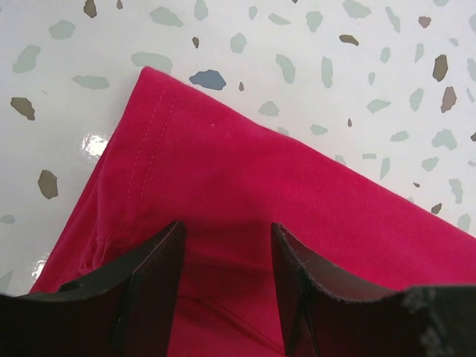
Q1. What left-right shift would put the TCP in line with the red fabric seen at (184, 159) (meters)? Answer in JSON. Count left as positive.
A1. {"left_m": 0.022}

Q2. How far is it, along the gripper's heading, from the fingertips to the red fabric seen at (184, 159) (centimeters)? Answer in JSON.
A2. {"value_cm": 2.6}

